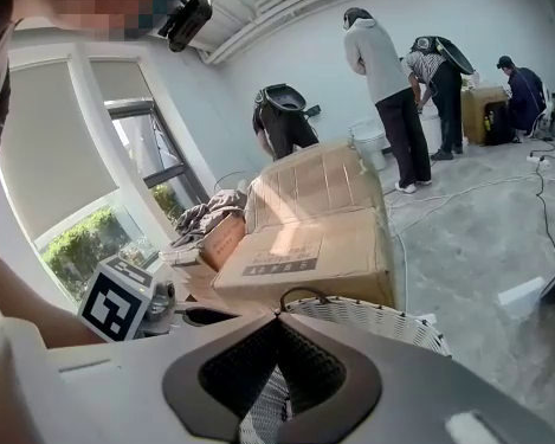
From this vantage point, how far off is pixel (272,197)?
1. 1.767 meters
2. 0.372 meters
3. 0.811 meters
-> 3.
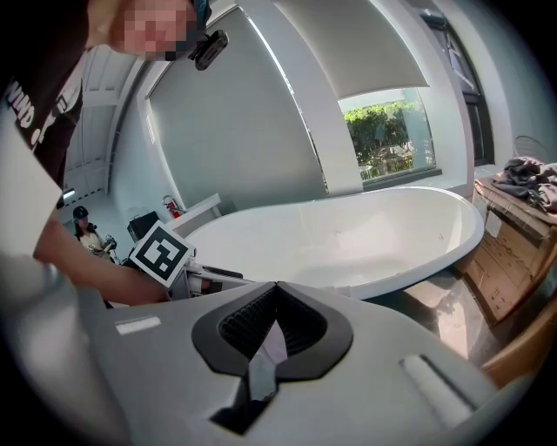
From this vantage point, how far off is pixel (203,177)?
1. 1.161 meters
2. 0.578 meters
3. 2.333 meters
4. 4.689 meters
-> 1.
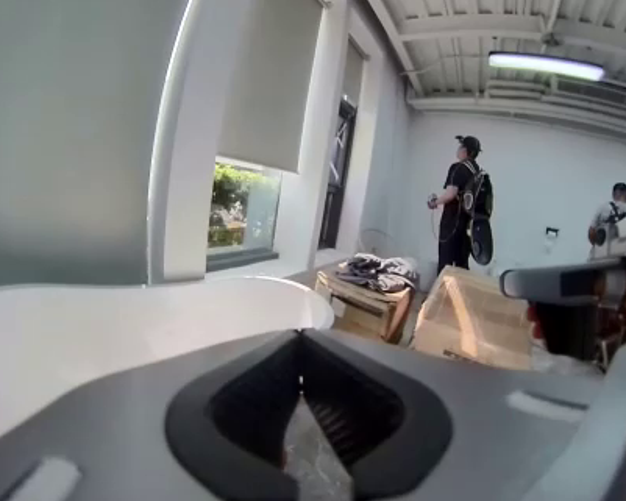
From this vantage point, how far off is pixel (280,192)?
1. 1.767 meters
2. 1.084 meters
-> 1.
